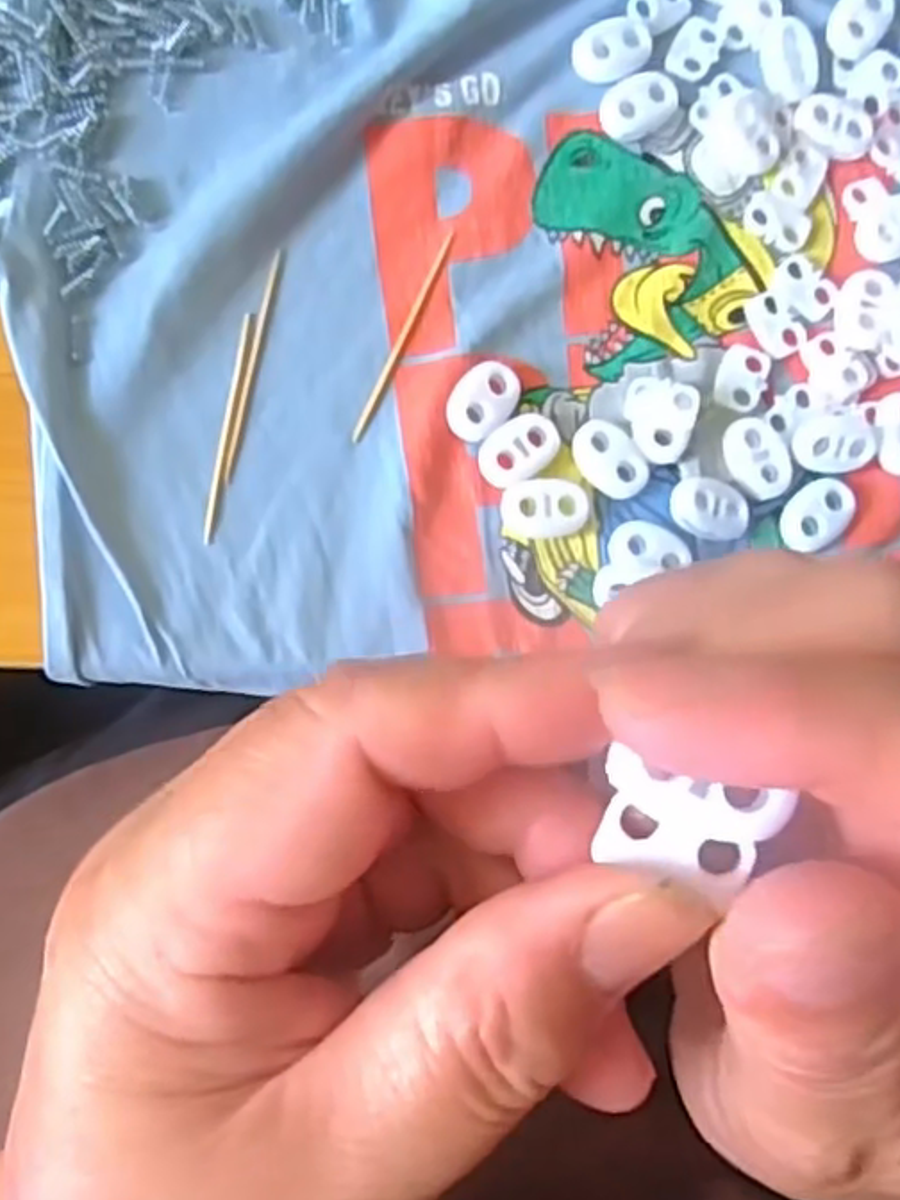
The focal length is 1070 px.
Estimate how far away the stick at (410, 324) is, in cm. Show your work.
Edge pixels: (453, 232), (354, 443)
True span ~ 6.0 cm
Span in pixels = sqrt((453 - 354)**2 + (443 - 232)**2) = 233 px
Depth = focal length * true span / span in pixels = 1070 * 6.0 / 233 = 27.6 cm
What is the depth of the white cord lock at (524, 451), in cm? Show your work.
Edge pixels: (481, 475), (556, 425)
True span ~ 2.3 cm
Span in pixels = sqrt((556 - 481)**2 + (475 - 425)**2) = 90 px
Depth = focal length * true span / span in pixels = 1070 * 2.3 / 90 = 27.3 cm
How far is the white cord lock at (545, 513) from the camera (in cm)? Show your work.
Edge pixels: (500, 509), (591, 509)
True span ~ 2.3 cm
Span in pixels = 591 - 500 = 91 px
Depth = focal length * true span / span in pixels = 1070 * 2.3 / 91 = 27.0 cm
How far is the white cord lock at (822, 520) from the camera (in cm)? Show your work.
Edge pixels: (779, 514), (855, 514)
True span ~ 2.0 cm
Span in pixels = 855 - 779 = 76 px
Depth = focal length * true span / span in pixels = 1070 * 2.0 / 76 = 28.2 cm
